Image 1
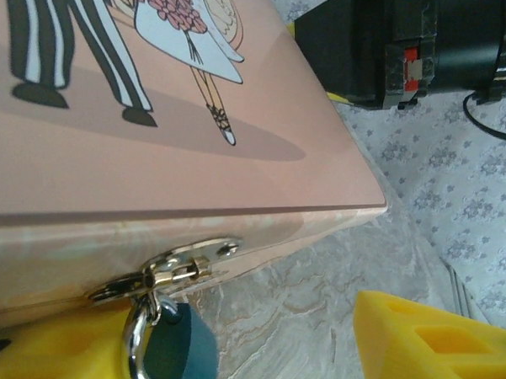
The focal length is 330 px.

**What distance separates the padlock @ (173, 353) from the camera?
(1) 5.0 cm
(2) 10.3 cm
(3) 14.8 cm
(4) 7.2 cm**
(4) 7.2 cm

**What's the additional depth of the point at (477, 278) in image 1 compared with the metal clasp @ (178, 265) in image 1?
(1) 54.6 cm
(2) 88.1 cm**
(1) 54.6 cm

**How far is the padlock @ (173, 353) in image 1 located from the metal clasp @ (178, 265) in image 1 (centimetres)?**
1.9 cm

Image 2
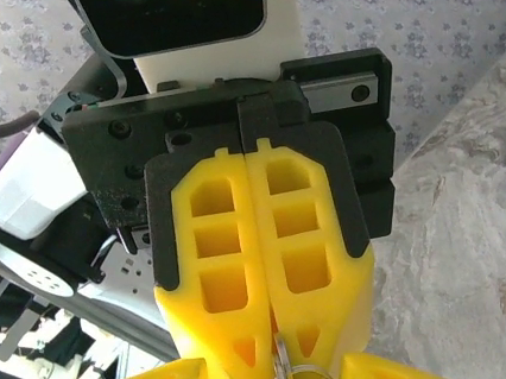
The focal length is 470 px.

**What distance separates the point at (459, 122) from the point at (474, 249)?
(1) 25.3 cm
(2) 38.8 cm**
(1) 25.3 cm

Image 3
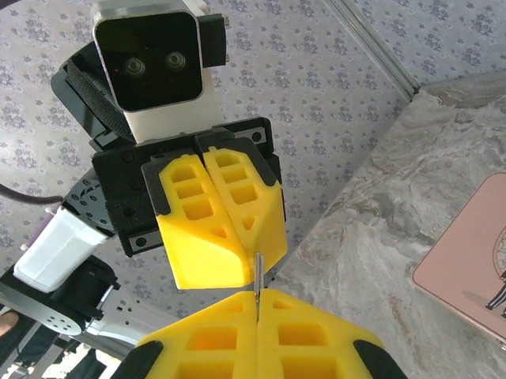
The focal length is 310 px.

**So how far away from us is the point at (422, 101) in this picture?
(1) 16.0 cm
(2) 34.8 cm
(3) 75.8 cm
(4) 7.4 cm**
(3) 75.8 cm

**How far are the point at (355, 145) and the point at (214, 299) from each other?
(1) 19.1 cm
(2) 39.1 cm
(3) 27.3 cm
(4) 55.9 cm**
(4) 55.9 cm

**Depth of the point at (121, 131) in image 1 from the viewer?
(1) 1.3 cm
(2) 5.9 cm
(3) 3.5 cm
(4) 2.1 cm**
(2) 5.9 cm

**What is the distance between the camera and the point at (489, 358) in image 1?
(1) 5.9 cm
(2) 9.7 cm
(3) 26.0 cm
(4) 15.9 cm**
(1) 5.9 cm

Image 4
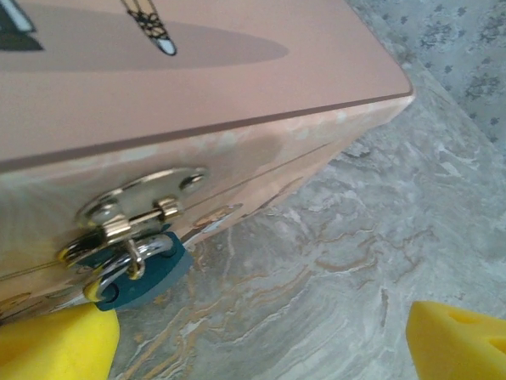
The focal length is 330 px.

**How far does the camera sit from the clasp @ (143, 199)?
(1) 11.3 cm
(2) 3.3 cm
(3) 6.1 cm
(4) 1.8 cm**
(3) 6.1 cm

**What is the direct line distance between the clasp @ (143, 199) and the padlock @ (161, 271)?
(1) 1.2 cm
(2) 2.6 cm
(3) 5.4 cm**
(2) 2.6 cm

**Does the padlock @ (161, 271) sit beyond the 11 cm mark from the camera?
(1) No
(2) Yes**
(1) No

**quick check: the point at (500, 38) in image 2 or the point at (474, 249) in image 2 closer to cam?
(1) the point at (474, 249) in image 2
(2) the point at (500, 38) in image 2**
(1) the point at (474, 249) in image 2

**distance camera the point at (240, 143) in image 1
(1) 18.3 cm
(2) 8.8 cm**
(2) 8.8 cm

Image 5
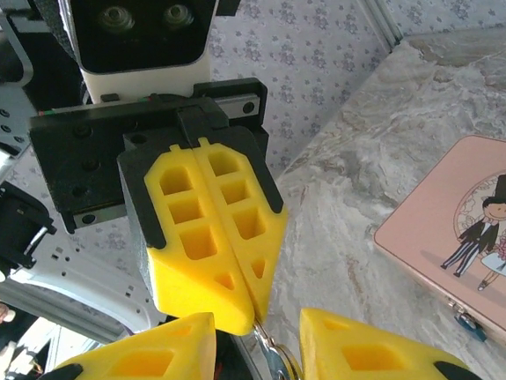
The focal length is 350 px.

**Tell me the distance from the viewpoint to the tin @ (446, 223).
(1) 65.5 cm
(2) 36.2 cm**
(2) 36.2 cm

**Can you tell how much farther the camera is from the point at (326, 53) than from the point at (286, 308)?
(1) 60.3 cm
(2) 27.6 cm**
(2) 27.6 cm

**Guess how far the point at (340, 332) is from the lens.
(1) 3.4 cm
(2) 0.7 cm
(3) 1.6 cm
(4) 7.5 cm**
(4) 7.5 cm

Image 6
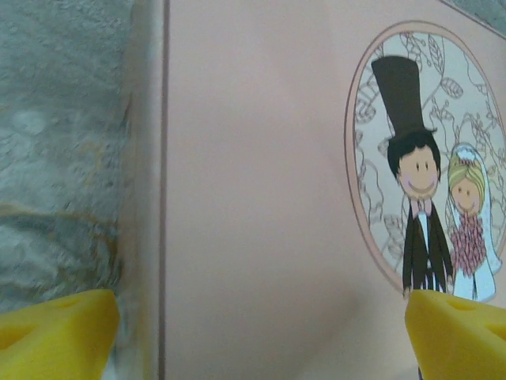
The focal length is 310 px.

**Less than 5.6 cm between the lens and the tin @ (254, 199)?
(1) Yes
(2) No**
(2) No

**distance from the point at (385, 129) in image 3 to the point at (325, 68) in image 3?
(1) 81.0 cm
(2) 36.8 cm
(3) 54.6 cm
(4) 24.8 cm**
(4) 24.8 cm

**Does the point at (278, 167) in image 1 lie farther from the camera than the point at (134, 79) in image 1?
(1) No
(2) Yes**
(2) Yes

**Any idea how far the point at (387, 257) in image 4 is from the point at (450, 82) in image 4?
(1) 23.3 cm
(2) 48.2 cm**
(2) 48.2 cm

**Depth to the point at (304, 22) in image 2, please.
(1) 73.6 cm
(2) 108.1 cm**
(1) 73.6 cm

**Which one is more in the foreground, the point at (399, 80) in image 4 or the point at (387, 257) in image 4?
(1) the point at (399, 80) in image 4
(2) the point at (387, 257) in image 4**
(1) the point at (399, 80) in image 4

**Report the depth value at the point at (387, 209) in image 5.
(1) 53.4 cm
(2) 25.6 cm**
(1) 53.4 cm

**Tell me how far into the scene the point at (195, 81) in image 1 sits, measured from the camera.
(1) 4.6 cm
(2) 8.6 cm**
(2) 8.6 cm

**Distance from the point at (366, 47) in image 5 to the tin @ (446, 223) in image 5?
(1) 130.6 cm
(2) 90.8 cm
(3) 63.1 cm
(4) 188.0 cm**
(3) 63.1 cm

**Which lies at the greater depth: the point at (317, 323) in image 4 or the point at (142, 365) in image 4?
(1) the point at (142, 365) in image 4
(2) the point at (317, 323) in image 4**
(2) the point at (317, 323) in image 4

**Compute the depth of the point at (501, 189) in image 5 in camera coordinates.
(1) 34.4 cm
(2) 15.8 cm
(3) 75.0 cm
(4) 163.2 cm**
(1) 34.4 cm

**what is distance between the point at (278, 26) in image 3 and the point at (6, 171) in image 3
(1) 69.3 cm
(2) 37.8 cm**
(1) 69.3 cm

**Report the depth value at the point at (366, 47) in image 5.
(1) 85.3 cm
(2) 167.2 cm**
(1) 85.3 cm

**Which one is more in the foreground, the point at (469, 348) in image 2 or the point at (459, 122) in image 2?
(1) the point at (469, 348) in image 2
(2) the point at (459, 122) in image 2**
(1) the point at (469, 348) in image 2

